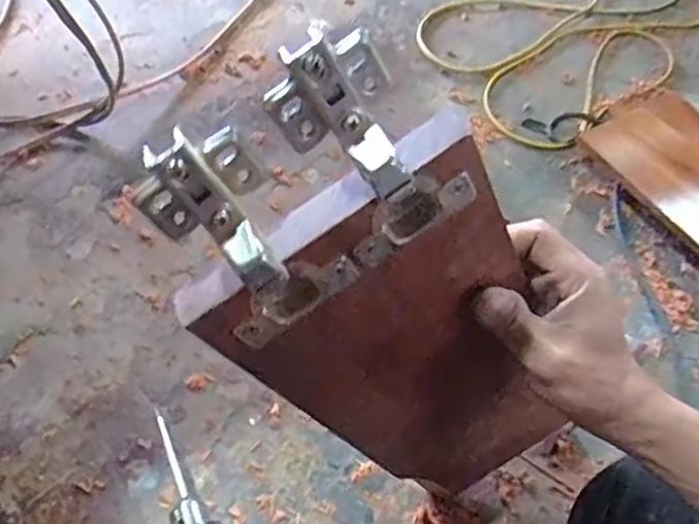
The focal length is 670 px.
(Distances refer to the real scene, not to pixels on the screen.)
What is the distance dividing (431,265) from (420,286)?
16 mm

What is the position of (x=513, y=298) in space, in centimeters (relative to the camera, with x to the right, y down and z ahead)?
(9.2, 2.0, 37.9)

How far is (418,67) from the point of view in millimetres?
968

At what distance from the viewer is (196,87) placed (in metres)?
0.930

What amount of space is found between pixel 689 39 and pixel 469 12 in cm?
34.1

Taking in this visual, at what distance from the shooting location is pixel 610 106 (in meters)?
0.916

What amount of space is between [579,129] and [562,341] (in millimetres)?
592

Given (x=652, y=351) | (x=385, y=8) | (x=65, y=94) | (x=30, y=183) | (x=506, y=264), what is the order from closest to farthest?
(x=506, y=264) < (x=652, y=351) < (x=30, y=183) < (x=65, y=94) < (x=385, y=8)

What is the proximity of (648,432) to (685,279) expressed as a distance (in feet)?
1.447

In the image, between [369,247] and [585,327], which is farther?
[585,327]

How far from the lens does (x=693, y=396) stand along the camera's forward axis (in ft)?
2.258

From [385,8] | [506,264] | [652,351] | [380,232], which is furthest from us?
[385,8]

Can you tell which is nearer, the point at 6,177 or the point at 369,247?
the point at 369,247

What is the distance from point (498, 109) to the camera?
3.021 feet

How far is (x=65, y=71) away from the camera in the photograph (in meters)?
0.929

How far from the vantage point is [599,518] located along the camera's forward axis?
0.507 m

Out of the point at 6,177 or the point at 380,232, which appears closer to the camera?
the point at 380,232

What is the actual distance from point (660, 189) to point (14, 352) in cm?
73.9

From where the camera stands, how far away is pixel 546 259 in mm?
393

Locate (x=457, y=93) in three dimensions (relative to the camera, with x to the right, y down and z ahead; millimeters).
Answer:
(153, -239, 941)

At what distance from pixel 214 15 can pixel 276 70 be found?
161mm

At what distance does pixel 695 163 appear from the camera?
2.694 ft

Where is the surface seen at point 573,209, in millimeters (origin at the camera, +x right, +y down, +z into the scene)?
(278, -65, 834)
